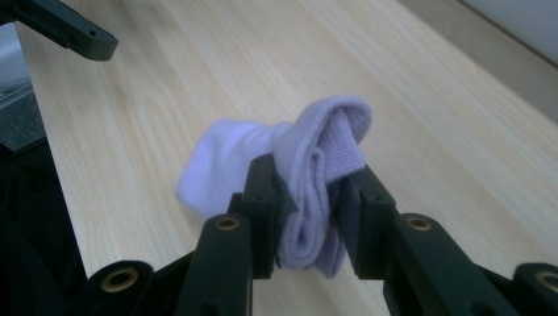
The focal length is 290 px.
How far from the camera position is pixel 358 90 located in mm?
171

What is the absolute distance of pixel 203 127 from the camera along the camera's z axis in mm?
173

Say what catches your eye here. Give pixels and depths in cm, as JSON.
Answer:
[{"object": "pale lavender sock", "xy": [290, 163], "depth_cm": 8.8}]

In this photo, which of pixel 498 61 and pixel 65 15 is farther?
pixel 498 61

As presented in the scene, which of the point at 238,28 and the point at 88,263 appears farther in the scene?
the point at 238,28

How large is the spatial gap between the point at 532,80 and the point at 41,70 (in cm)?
31.5

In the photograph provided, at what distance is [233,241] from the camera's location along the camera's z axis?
63 mm

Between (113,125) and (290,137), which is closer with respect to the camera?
(290,137)

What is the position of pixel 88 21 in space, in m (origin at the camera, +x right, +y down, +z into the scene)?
(-0.099, -0.072, 0.149)

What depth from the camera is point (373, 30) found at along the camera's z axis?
0.19 m

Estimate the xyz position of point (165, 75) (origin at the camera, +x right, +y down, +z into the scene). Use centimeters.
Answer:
(-7.5, -5.6, 19.1)

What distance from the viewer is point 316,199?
0.09 meters

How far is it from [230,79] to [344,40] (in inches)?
3.09

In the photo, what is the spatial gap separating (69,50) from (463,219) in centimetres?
27.4

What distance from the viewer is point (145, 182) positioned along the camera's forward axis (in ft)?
0.53

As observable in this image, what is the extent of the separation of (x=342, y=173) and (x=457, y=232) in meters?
0.09

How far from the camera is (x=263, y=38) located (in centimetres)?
19.4

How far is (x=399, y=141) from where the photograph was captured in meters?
0.16
